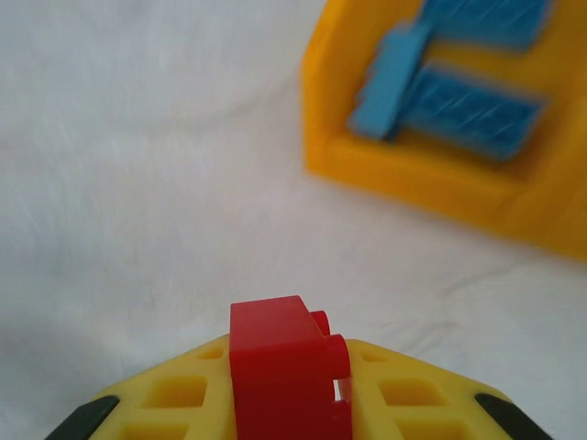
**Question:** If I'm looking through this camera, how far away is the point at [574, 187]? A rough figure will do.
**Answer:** Measured from the camera, the point at [574, 187] is 14 centimetres away.

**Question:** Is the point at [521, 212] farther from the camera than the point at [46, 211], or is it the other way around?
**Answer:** When the point at [521, 212] and the point at [46, 211] are compared by camera distance, the farther is the point at [46, 211].

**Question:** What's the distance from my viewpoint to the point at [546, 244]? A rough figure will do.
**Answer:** Seen from the camera, the point at [546, 244] lies at a depth of 16 centimetres.

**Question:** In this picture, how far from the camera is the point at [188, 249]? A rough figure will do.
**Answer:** The distance between the lens and the point at [188, 249] is 27 centimetres.

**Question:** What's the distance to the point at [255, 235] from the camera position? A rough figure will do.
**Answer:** Along the camera's viewing axis, the point at [255, 235] is 25 centimetres out.

